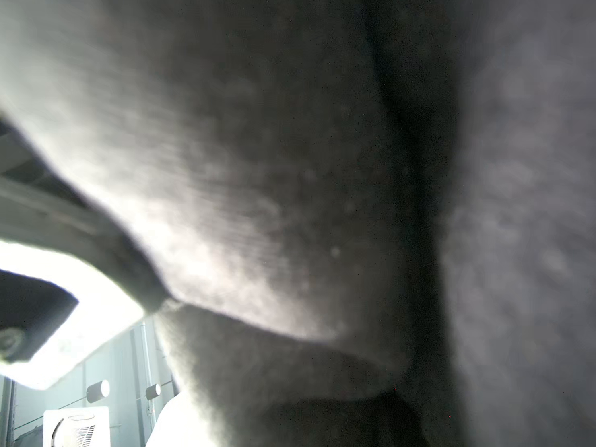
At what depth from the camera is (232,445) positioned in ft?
0.215

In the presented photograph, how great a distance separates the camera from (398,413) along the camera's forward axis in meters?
0.070

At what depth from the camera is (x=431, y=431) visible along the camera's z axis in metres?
0.063

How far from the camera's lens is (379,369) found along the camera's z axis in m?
0.068

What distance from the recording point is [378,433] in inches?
2.67

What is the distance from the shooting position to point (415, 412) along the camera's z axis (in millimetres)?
70

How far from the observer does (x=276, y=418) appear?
0.216 ft

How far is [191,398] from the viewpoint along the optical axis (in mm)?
69

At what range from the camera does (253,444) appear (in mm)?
63
